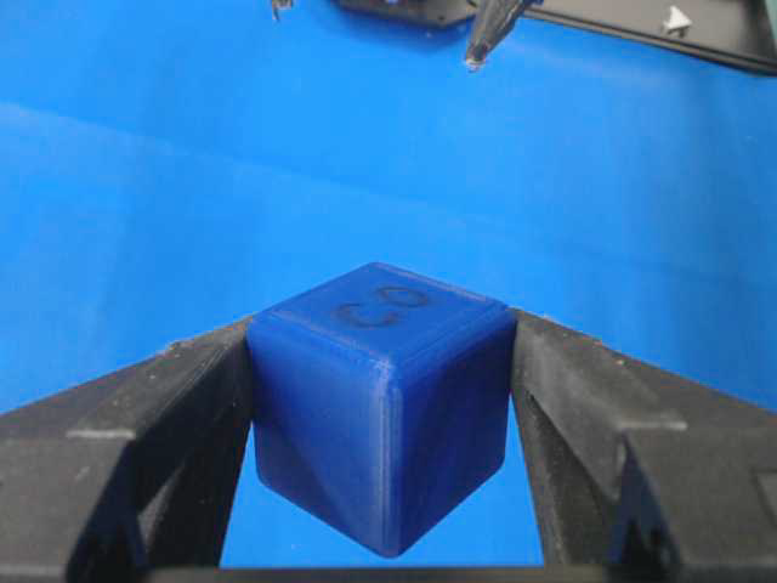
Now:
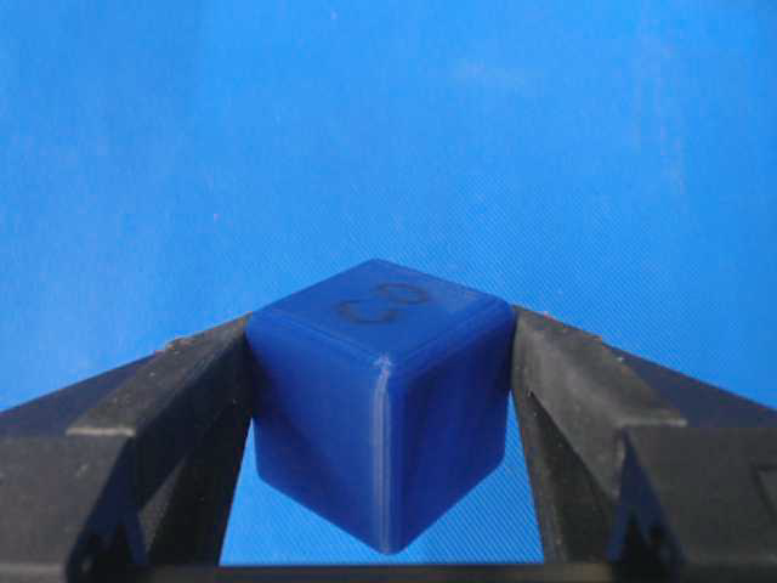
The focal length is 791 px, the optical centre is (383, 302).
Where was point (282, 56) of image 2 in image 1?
[281, 245]
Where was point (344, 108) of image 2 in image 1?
[312, 273]
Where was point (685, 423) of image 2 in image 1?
on the gripper
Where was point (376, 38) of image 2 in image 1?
[331, 241]
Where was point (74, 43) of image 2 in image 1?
[173, 228]
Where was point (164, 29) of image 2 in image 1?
[220, 226]
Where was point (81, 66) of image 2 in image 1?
[176, 239]
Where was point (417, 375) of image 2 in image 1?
moved
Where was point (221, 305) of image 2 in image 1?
hidden
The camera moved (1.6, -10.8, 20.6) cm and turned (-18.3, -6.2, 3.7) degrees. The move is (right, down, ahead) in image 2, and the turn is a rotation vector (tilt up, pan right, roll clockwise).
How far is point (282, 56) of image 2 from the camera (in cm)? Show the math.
Match in image 1: (281, 245)
Lens distortion: small
Corrected for the turn = (281, 245) rotated by (18.3, 6.2, -3.7) degrees = (351, -18)
Shift in y = -18 - 56 = -74 px
Pixels from centre = -18 - 302 = -320 px
Depth = (focal length * move down - pixels from centre * move ahead) / shift = (791 * (-10.8) - (-320) * 20.6) / (-74) = (-8542.8 - (-6592)) / (-74) = -1950.8 / (-74) = 26.4 cm
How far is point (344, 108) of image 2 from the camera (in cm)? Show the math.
Match in image 1: (312, 273)
Lens distortion: small
Corrected for the turn = (312, 273) rotated by (18.3, 6.2, -3.7) degrees = (386, 11)
Shift in y = 11 - 108 = -97 px
Pixels from centre = 11 - 302 = -291 px
Depth = (focal length * move down - pixels from centre * move ahead) / shift = (791 * (-10.8) - (-291) * 20.6) / (-97) = (-8542.8 - (-5994.6)) / (-97) = -2548.2 / (-97) = 26.3 cm
